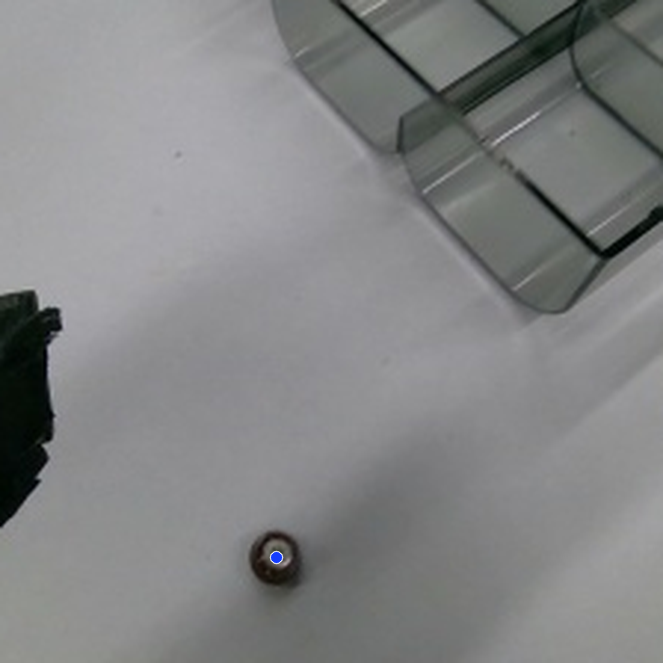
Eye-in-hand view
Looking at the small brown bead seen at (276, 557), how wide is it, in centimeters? 1 cm
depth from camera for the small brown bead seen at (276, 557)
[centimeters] 15 cm
